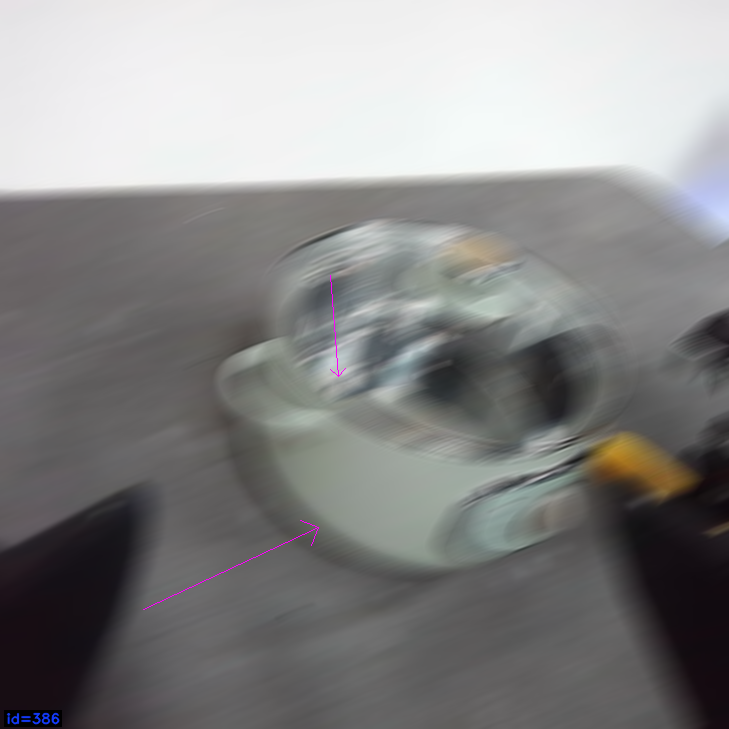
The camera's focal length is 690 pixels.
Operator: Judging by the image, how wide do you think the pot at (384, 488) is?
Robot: 0.221 metres
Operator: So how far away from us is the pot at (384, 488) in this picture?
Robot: 0.402 metres
